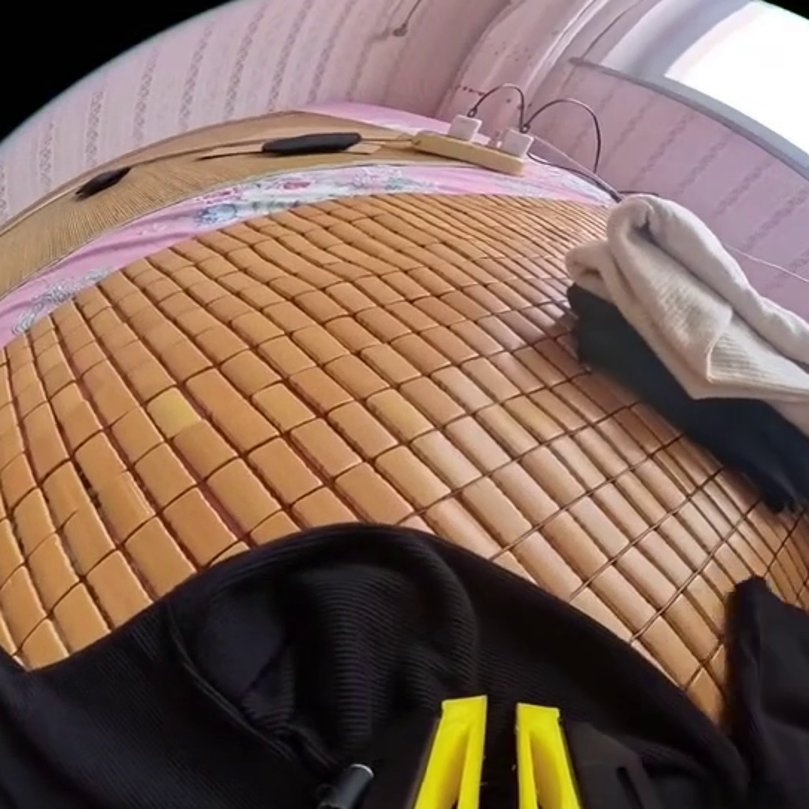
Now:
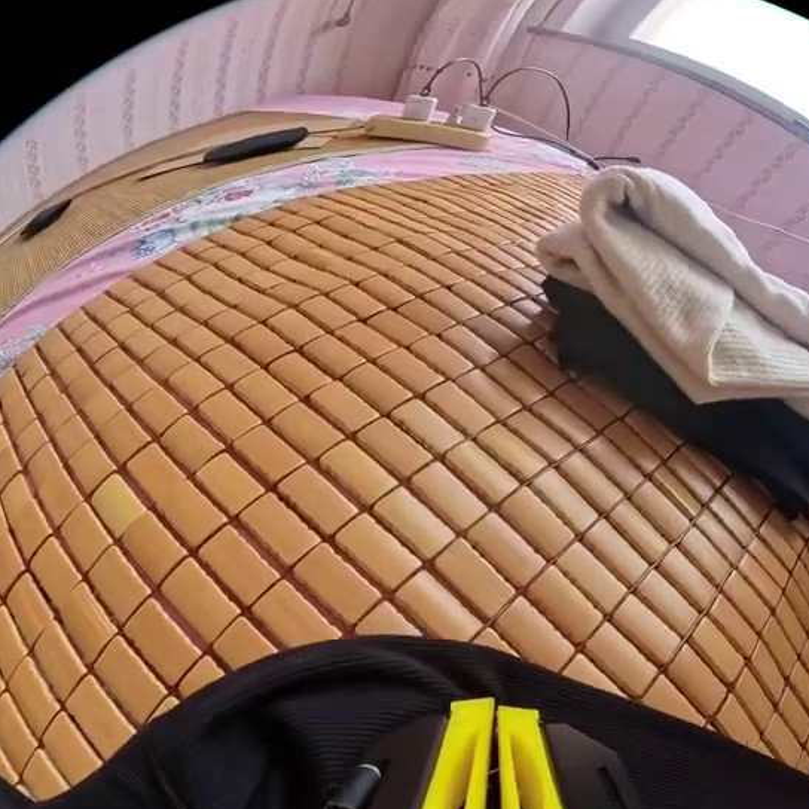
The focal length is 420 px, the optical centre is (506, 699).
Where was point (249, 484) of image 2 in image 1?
[301, 409]
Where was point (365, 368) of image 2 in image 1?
[410, 337]
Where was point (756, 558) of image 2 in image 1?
[744, 537]
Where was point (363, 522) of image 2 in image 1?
[401, 452]
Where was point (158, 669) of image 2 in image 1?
[190, 550]
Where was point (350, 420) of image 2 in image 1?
[395, 374]
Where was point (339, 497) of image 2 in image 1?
[382, 430]
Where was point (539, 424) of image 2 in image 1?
[557, 401]
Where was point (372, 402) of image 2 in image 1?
[415, 363]
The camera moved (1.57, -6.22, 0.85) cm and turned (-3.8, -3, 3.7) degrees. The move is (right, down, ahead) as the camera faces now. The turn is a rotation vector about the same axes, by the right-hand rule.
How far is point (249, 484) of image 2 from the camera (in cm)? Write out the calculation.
Same point in image 1: (301, 409)
Lens distortion: too large to triangulate
Depth: about 18.5 cm
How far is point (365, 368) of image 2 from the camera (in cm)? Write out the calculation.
Same point in image 1: (410, 337)
Lens distortion: too large to triangulate
Depth: about 21.3 cm
